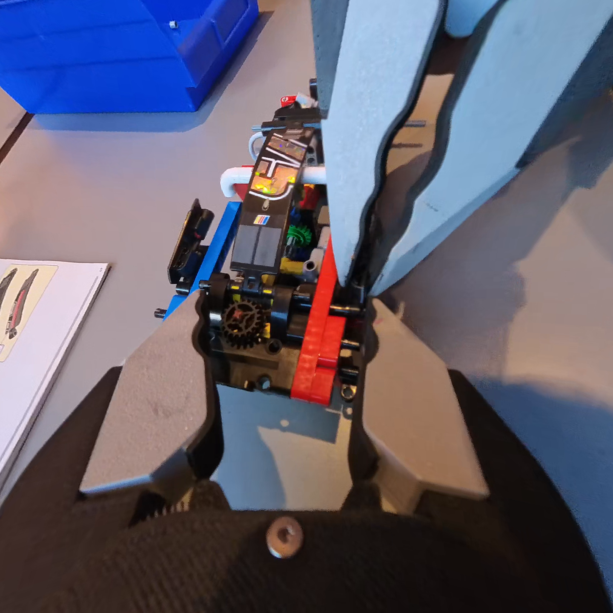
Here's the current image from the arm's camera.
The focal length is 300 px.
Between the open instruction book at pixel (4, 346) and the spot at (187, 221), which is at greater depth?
the open instruction book at pixel (4, 346)

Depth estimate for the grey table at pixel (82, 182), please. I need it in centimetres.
roughly 29.9cm

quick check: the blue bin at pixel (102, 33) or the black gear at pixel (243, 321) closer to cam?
the black gear

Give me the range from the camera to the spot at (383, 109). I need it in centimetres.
roughly 10.1cm

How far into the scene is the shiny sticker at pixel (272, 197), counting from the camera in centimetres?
roughly 14.4cm

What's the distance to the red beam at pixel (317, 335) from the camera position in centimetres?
roughly 12.9cm

